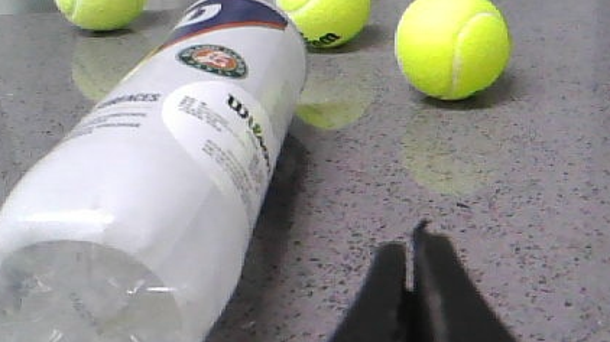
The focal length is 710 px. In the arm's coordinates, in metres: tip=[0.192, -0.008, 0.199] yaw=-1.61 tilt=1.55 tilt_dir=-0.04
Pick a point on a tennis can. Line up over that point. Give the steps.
Tennis can: at (162, 186)
Going straight down, the gripper lands: below the picture
Error right in the picture ≈ -0.075 m
Error up in the picture ≈ 0.087 m
Picture right, in the arm's axes = (cos(yaw), sin(yaw)) = (cos(-1.61), sin(-1.61)) = (-0.039, -0.999)
Picture up, in the arm's axes = (-sin(yaw), cos(yaw)) = (0.999, -0.039)
Move = error right × picture right + error up × picture up = -0.075 × (-0.039, -0.999) + 0.087 × (0.999, -0.039) = (0.090, 0.072) m
Target = tip + move = (0.192, -0.008) + (0.090, 0.072) = (0.282, 0.064) m
Length of the move = √(0.090² + 0.072²) = 0.115 m
Lined up to begin with (within 0.02 m)? 0.115 ≥ 0.02, so no
